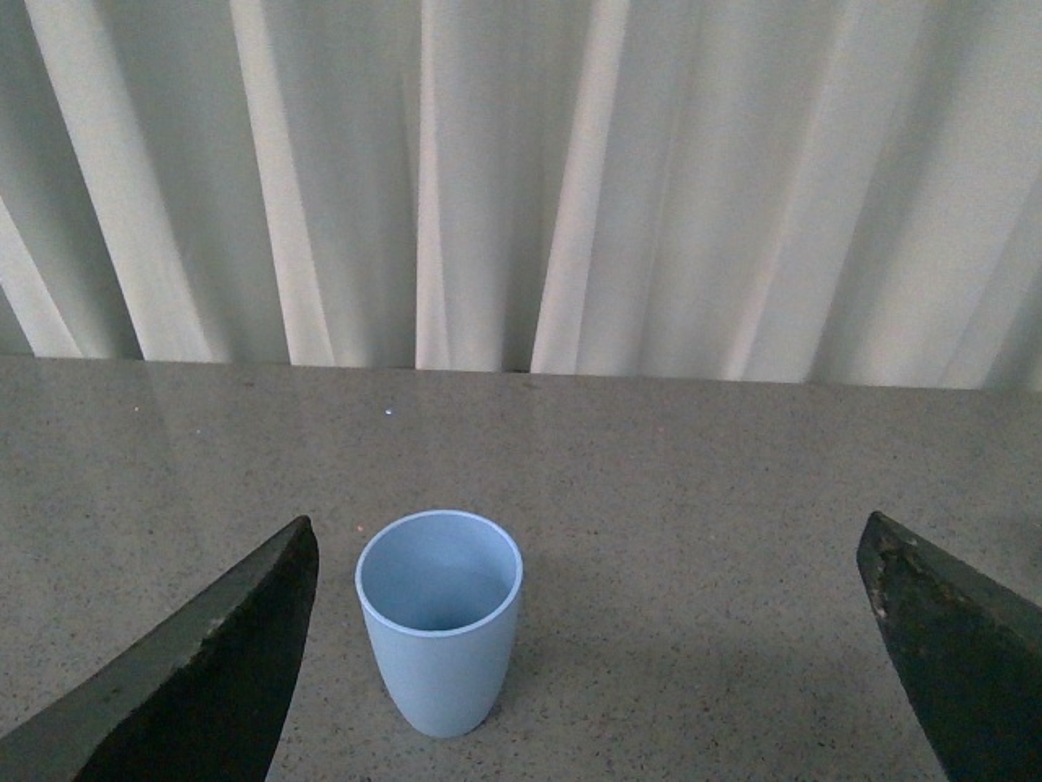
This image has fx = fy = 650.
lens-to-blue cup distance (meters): 0.353
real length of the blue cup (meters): 0.118
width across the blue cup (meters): 0.067
